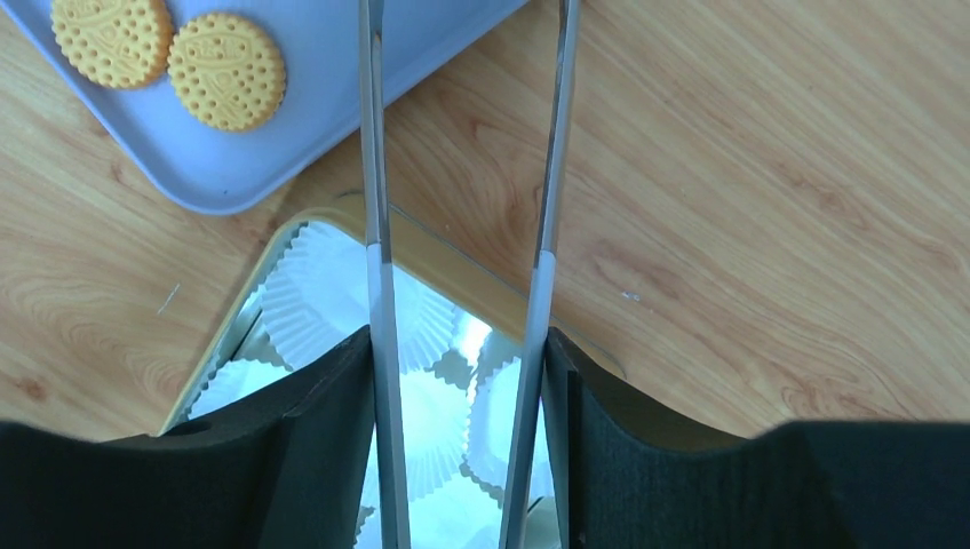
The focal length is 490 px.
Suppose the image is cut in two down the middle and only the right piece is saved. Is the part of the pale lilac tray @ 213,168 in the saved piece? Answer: no
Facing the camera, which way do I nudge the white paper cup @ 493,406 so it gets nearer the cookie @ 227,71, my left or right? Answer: right
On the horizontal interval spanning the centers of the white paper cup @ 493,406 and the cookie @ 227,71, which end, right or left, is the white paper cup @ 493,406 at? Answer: right
